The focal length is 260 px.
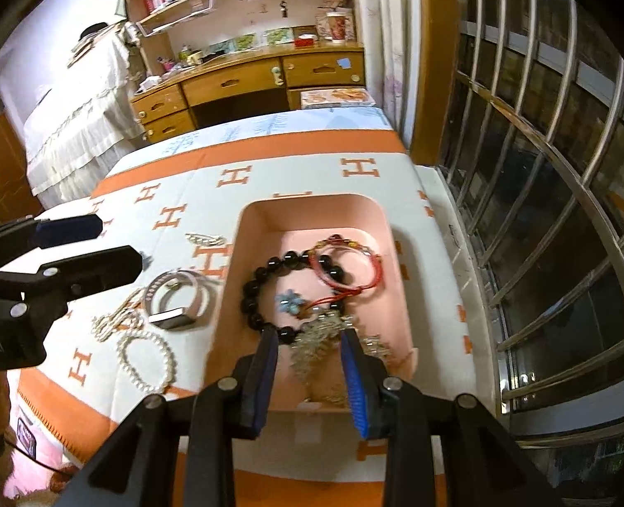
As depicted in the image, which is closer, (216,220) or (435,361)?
(435,361)

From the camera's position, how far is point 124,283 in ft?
0.31

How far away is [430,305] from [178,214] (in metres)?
0.32

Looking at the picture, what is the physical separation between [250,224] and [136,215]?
0.24 m

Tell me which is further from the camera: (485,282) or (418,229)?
(485,282)

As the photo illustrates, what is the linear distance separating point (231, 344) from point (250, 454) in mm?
89

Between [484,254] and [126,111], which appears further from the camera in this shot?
[126,111]

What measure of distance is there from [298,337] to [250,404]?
0.11 m

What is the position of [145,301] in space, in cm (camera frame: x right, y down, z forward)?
(-16.7, 4.5, 21.1)

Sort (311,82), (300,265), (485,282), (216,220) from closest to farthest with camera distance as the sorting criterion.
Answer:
(300,265) < (216,220) < (485,282) < (311,82)

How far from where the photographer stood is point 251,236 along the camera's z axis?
0.766 ft

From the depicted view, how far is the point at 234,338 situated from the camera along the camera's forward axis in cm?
18.2

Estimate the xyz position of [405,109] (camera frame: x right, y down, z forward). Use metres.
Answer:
(0.402, -0.631, 0.917)

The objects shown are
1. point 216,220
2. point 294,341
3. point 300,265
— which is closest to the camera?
point 294,341

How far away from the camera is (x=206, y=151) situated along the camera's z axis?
0.41m

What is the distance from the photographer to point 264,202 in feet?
0.76

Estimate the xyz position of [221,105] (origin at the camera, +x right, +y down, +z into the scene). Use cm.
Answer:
(-45.1, -75.5, 106.5)

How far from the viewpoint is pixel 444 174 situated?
823 millimetres

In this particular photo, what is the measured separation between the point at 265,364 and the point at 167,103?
1.37 metres

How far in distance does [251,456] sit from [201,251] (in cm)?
21.3

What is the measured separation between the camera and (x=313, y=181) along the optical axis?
311 mm

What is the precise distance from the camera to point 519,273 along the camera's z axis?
399 millimetres

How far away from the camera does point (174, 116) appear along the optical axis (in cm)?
102.2
